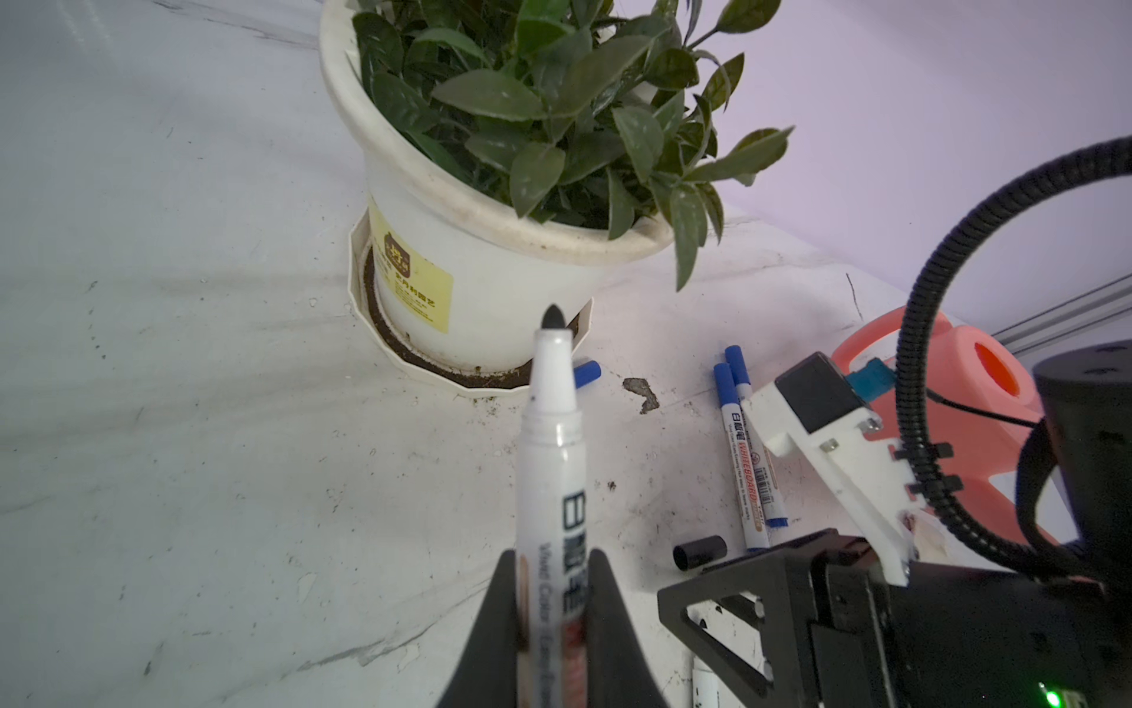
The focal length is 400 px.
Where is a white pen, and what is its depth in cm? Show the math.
Pixel: (552, 579)
Opposite edges: (517, 507), (585, 506)
Span in the image = √((585 − 517)² + (507 − 506)²) = 68 px
True span ≈ 1.2 cm
Distance from the camera = focal length × true span / span in the image = 400 × 1.2 / 68 = 7.1 cm
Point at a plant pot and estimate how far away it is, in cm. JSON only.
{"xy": [473, 269], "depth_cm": 16.4}
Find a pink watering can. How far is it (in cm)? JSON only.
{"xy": [976, 374], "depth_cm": 26.0}
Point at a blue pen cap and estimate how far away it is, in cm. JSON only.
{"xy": [725, 384], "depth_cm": 32.3}
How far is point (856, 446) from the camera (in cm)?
18.1
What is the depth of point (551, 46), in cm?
10.9
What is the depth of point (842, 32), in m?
0.339
